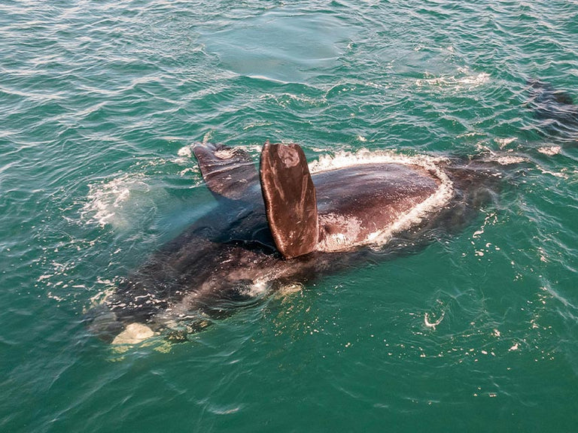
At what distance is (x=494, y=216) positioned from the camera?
466 inches

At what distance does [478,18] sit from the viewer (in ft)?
77.6

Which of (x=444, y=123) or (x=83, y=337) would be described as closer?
(x=83, y=337)

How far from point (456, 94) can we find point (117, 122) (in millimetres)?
11488

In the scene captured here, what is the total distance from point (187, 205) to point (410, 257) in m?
5.63

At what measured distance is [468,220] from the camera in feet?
38.3

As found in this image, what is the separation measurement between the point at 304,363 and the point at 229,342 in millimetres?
1456

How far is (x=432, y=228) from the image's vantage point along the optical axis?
37.3ft

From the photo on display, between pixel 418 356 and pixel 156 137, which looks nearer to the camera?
pixel 418 356

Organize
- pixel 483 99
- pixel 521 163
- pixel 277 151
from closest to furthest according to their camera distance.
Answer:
pixel 277 151 < pixel 521 163 < pixel 483 99

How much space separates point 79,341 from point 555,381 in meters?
8.24

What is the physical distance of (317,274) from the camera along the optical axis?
10.2 meters

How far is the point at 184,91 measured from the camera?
18.6m

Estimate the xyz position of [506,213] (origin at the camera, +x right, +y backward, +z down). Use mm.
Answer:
(5269, -11874, -65)

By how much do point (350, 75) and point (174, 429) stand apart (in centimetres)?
1450

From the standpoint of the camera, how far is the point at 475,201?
483 inches

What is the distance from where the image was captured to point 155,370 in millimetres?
8921

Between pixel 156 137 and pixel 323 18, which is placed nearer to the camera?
pixel 156 137

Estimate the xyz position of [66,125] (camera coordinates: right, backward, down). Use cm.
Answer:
(-709, -1700, -291)

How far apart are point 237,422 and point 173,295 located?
2.80 m

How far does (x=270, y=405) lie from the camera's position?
814 cm

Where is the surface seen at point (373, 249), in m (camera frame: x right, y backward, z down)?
(1.85, -10.89, 0.73)

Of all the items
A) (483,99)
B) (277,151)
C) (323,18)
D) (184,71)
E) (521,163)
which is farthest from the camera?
(323,18)
